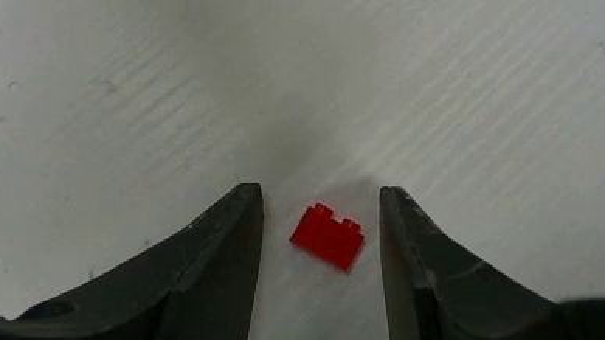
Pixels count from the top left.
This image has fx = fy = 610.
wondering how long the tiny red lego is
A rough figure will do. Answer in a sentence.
At its longest, the tiny red lego measures roughly 16 mm.
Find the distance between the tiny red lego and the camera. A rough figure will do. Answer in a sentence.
The tiny red lego is at a depth of 151 mm.
